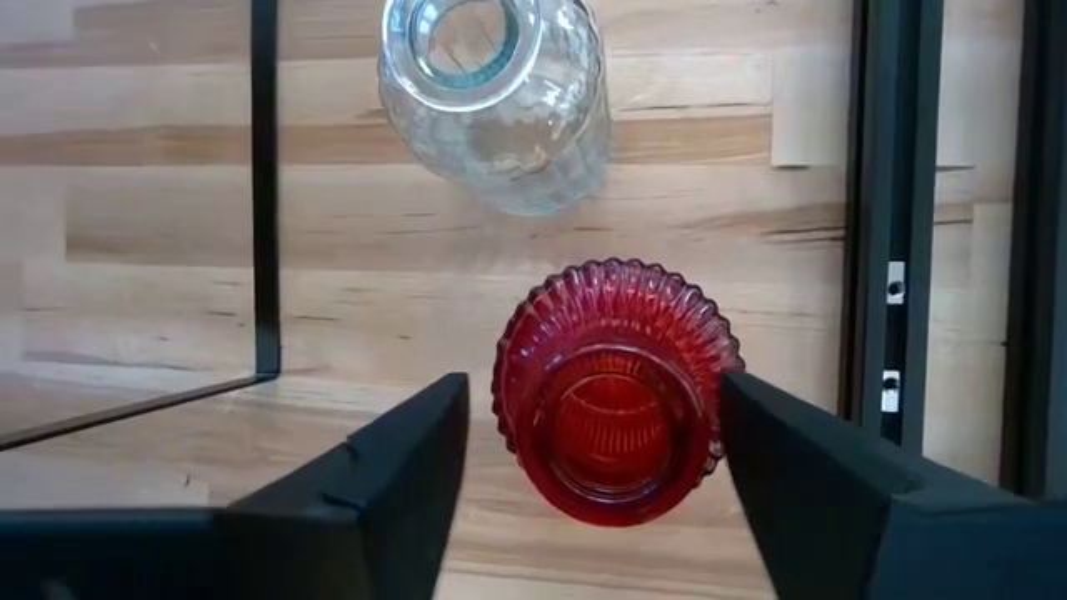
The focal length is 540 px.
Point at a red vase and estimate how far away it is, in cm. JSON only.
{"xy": [617, 349], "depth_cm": 10.0}
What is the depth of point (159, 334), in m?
0.240
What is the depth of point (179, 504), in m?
0.242
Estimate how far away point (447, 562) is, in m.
0.224
